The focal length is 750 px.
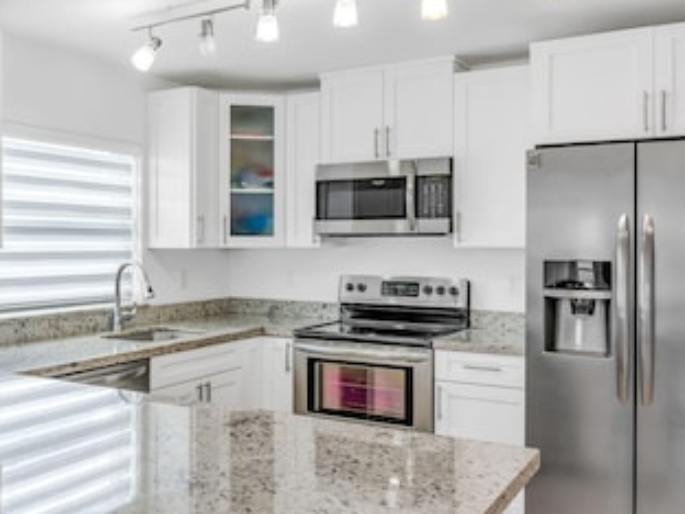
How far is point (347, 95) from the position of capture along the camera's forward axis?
4216 mm

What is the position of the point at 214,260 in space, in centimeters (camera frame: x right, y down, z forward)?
(-86, 2, 492)

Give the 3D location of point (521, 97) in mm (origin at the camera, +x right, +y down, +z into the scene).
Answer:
(860, -791, 3896)

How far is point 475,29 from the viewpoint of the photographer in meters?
3.55

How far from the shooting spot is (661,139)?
3285mm

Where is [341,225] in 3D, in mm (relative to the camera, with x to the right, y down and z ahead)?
(-23, -178, 4208)

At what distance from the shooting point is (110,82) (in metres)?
4.00

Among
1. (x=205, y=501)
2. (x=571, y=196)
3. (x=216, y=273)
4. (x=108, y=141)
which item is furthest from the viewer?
(x=216, y=273)

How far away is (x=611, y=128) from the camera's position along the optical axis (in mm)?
3380

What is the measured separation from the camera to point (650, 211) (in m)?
3.11

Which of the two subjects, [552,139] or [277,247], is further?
[277,247]

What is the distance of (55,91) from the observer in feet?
11.8

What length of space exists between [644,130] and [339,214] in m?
1.57

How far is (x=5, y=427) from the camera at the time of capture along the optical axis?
179 centimetres

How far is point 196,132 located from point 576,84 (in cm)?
199

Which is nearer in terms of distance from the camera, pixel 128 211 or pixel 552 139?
pixel 552 139

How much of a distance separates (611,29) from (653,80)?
43 centimetres

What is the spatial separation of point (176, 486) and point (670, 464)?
232cm

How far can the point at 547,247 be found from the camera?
3.28 m

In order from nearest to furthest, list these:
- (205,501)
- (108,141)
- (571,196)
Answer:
(205,501) < (571,196) < (108,141)

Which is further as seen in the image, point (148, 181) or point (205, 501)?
point (148, 181)

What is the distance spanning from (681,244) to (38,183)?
2825 millimetres

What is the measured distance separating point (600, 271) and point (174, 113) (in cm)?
240
